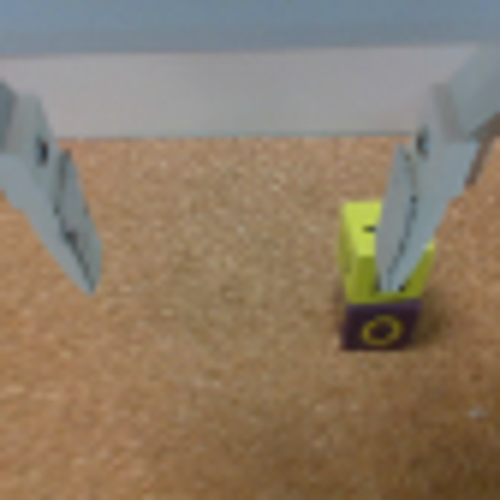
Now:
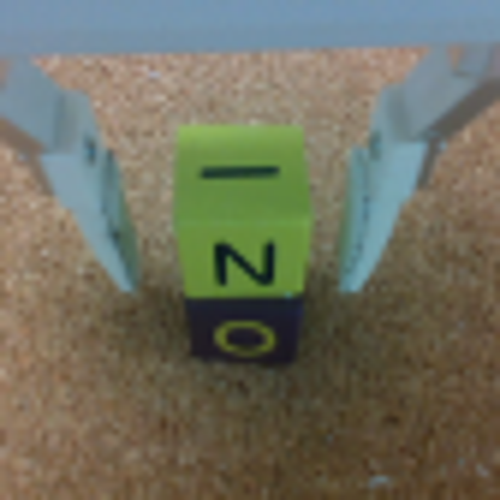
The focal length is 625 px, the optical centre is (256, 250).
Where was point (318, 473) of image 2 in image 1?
[437, 410]
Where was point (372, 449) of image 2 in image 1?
[467, 395]
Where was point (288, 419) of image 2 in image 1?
[411, 381]
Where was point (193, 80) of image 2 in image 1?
[297, 174]
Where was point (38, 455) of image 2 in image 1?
[261, 411]
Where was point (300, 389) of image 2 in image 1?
[415, 363]
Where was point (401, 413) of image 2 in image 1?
[482, 373]
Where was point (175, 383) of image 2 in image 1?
[335, 365]
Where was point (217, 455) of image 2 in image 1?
[372, 404]
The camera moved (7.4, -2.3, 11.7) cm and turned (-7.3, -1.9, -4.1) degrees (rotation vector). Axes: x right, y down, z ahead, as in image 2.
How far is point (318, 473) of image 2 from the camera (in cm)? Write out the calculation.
Same point in image 1: (437, 410)
Lens distortion: small
Without the rotation = (437, 410) rotated by (7.3, 1.9, 4.1) degrees = (446, 342)
Shift in y = 342 - 473 = -131 px
Pixels from centre = 342 - 250 = 92 px
Depth = (focal length · move down - pixels from centre · move ahead) / shift = (625 · (-2.3) - 92 · 11.7) / (-131) = (-1437.5 - 1076.4) / (-131) = -2513.9 / (-131) = 19.2 cm
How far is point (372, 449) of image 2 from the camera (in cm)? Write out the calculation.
Same point in image 1: (467, 395)
Lens distortion: small
Without the rotation = (467, 395) rotated by (7.3, 1.9, 4.1) degrees = (477, 329)
Shift in y = 329 - 449 = -120 px
Pixels from centre = 329 - 250 = 79 px
Depth = (focal length · move down - pixels from centre · move ahead) / shift = (625 · (-2.3) - 79 · 11.7) / (-120) = (-1437.5 - 924.3) / (-120) = -2361.8 / (-120) = 19.7 cm
